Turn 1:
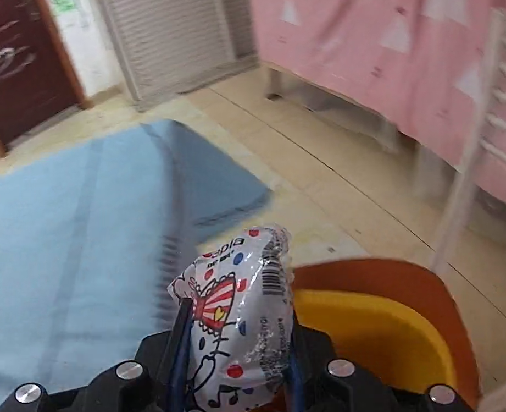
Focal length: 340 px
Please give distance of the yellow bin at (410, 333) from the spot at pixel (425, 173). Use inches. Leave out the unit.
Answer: 41.0
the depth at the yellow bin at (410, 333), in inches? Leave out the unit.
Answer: 10.1
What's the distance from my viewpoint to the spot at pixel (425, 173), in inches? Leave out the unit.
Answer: 44.8
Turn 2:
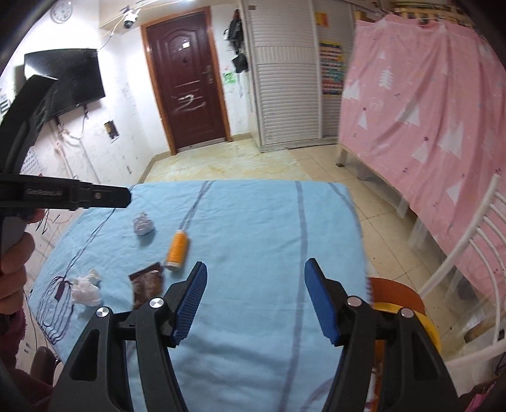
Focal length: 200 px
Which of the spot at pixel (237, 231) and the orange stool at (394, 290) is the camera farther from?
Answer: orange stool at (394, 290)
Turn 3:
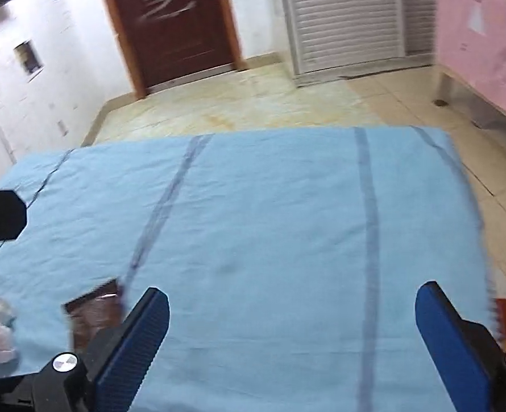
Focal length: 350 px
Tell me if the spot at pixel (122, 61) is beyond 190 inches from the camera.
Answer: no
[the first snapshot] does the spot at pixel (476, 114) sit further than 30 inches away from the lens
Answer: no
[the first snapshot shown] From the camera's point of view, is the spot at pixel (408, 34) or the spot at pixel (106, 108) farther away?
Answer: spot at pixel (106, 108)
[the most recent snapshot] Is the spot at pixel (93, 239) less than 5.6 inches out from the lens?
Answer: no
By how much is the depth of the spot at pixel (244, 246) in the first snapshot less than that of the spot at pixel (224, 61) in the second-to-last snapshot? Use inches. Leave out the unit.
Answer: 67.6
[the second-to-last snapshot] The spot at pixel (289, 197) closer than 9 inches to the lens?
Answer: no
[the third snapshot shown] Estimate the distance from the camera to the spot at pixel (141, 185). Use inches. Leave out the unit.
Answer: 12.7
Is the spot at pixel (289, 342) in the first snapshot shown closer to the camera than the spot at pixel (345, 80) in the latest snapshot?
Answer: yes
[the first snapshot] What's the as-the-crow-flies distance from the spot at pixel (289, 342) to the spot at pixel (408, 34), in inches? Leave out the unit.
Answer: 48.9
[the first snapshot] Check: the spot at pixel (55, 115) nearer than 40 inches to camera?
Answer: no
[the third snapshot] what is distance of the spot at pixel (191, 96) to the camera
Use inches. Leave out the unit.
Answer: 94.5
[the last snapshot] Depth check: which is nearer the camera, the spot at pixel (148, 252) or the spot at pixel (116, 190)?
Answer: spot at pixel (148, 252)
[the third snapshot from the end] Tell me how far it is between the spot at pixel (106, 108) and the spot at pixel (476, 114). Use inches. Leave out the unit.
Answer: 98.7
